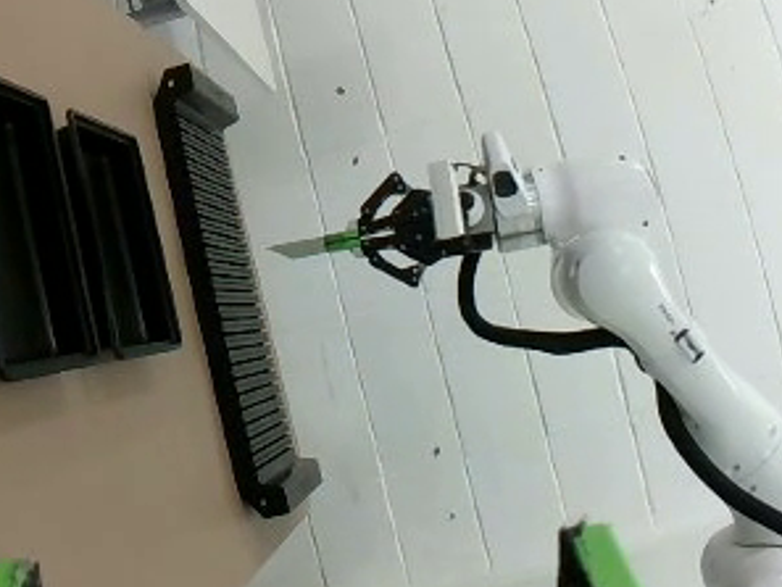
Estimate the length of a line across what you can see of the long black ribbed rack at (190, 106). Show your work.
True size ≈ 47.1 cm
Opposite edges: (182, 66), (286, 512)
Size in pixels = sqrt((286 - 182)^2 + (512 - 66)^2) = 458 px
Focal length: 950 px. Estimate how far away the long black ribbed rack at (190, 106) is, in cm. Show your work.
Depth = focal length * true size / size in pixels = 950 * 47.1 / 458 = 97.7 cm
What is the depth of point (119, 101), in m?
0.863
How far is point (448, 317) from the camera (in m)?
2.085
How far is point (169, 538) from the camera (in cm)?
72.7
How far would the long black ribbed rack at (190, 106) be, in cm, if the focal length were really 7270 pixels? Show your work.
Depth = focal length * true size / size in pixels = 7270 * 47.1 / 458 = 747.6 cm
